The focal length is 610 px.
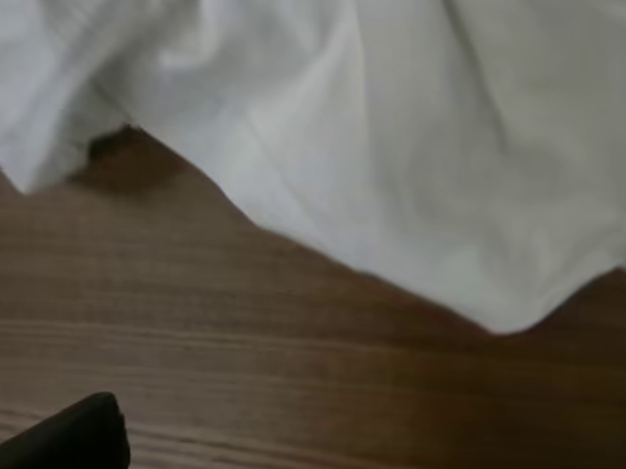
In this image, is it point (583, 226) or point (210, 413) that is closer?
point (583, 226)

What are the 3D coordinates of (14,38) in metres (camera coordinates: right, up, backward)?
(-0.093, 0.062, -0.208)

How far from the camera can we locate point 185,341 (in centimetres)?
20.9

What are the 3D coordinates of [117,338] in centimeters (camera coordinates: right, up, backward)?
(-6.2, -3.3, -21.4)

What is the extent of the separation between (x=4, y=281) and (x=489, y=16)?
17.8cm

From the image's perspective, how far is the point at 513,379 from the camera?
7.50 inches

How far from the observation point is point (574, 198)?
18.0 centimetres

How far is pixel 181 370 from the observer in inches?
8.30

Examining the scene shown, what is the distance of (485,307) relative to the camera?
19.0 centimetres

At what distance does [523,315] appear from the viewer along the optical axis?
0.615ft

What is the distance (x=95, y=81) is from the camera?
8.07 inches

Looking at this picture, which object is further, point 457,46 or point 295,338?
point 295,338

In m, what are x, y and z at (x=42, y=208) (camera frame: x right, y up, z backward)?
(-0.085, 0.009, -0.213)

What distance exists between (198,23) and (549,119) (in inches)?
4.46

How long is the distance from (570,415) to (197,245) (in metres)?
0.13

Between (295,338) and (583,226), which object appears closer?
(583,226)

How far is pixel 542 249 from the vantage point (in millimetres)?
184

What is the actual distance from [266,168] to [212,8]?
0.172ft

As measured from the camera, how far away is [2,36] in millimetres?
209

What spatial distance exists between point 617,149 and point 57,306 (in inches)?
7.34

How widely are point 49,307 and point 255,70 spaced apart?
0.10 m
